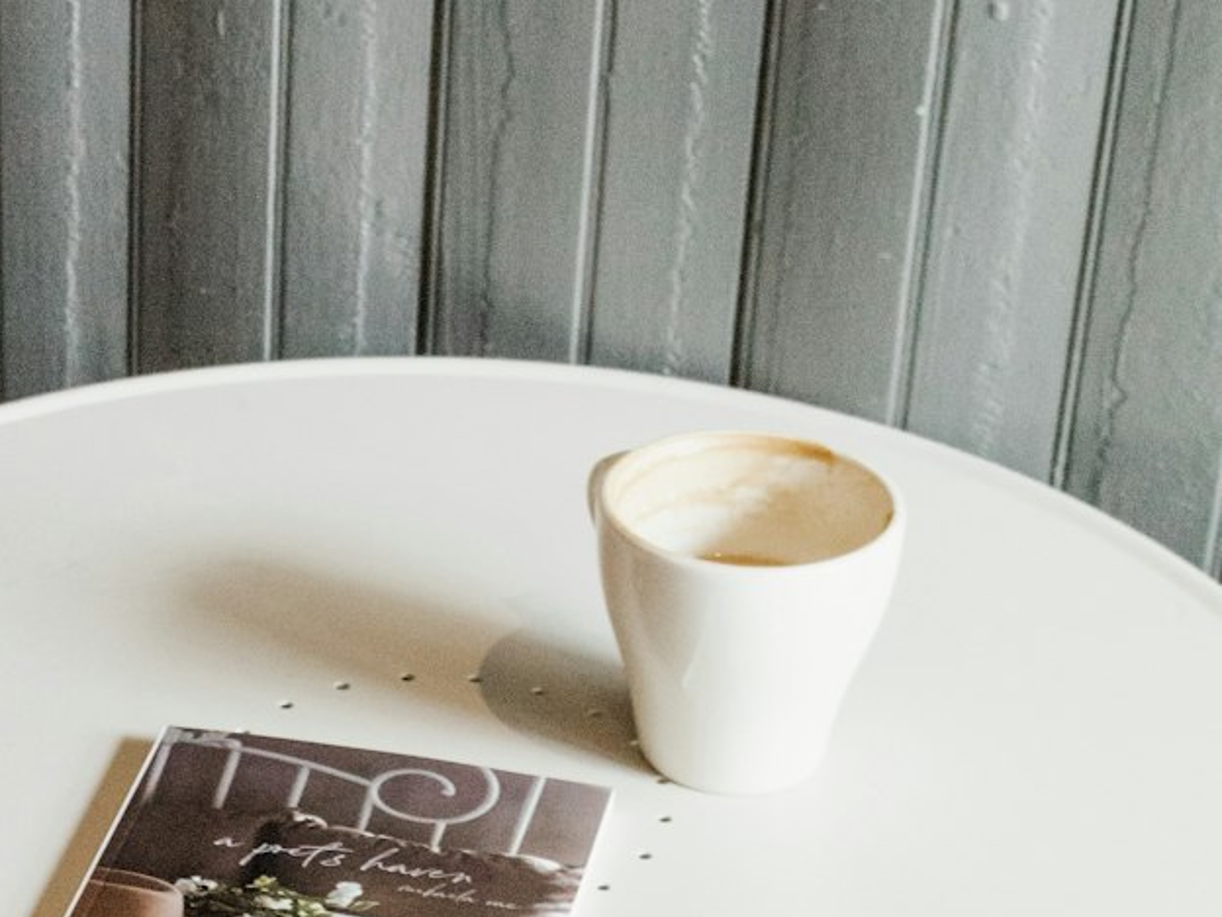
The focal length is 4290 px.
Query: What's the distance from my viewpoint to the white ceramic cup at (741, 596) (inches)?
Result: 46.2in
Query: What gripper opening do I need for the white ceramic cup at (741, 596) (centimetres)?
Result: 10.0cm
